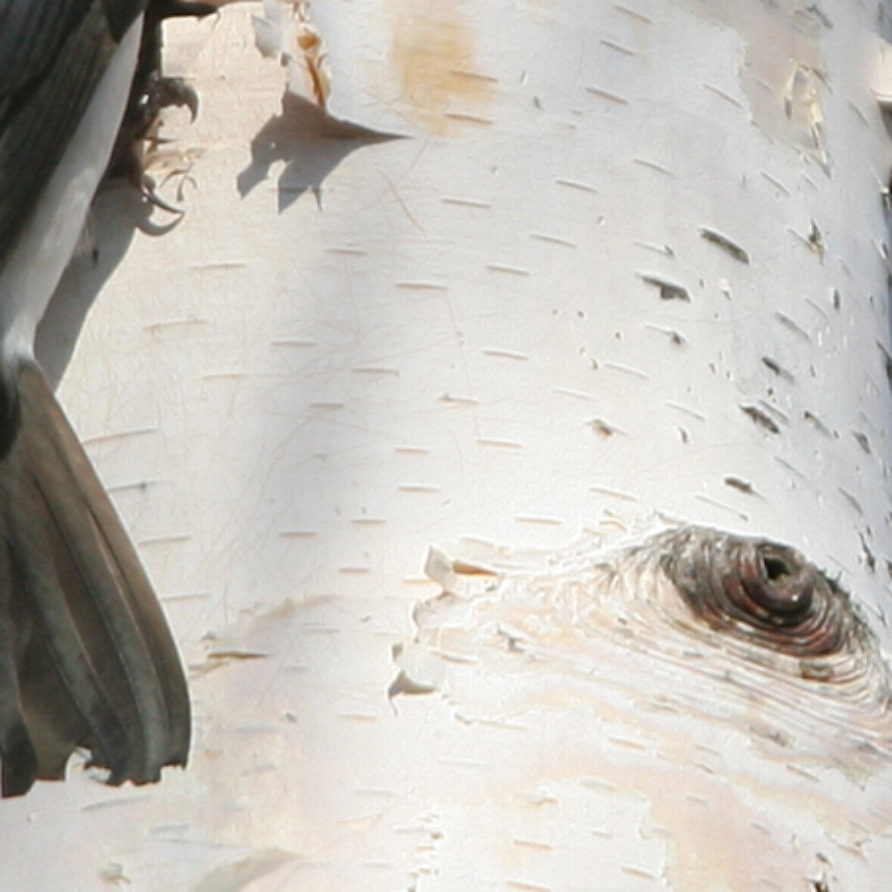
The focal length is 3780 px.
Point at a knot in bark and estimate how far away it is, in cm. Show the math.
Position in the image: (763, 593)
Edges: (665, 549), (861, 640)
Size in the image = √((861 − 665)² + (640 − 549)²) = 216 px
Actual size ≈ 2.1 cm
Depth = focal length × actual size / size in the image = 3780 × 2.1 / 216 = 36.8 cm
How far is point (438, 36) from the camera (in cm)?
40.2
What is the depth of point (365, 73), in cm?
40.0
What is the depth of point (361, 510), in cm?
37.2
